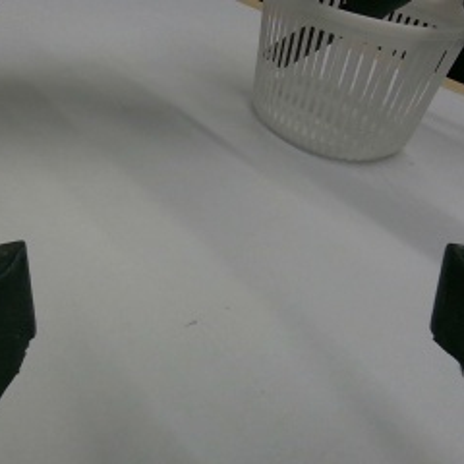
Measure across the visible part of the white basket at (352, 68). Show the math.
Real size ≈ 12.2 cm
Opposite edges: (256, 80), (441, 80)
Size in the image = 441 − 256 = 185 px
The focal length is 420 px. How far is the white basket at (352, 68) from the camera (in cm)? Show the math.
Distance from the camera = focal length × real size / size in the image = 420 × 12.2 / 185 = 27.7 cm
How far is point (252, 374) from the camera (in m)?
0.17
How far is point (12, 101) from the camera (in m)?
0.33
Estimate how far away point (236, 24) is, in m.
0.53
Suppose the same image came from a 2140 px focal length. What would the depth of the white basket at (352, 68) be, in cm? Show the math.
Distance from the camera = focal length × real size / size in the image = 2140 × 12.2 / 185 = 141.1 cm
